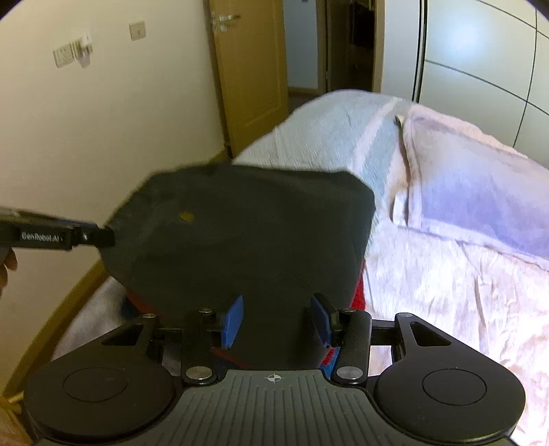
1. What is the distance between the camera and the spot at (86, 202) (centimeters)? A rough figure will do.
About 105 cm.
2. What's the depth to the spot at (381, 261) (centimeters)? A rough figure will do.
40 cm or so.
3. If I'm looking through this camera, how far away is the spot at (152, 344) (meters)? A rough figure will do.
Maybe 0.07 m.
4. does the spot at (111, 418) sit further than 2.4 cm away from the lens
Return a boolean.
True
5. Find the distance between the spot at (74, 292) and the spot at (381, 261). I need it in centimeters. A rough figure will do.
Approximately 146 cm.
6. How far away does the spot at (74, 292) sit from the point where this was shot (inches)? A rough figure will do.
I'd estimate 41 in.
